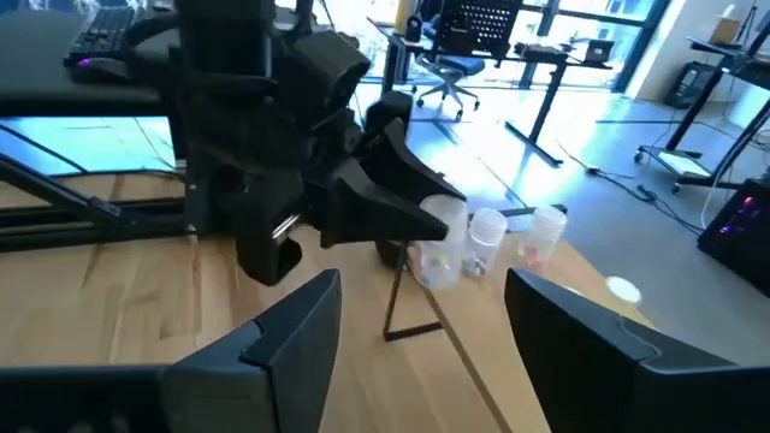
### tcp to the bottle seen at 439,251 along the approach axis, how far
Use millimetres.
Approx. 146 millimetres

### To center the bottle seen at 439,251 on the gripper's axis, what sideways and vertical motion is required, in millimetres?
21 millimetres to the right / 61 millimetres down

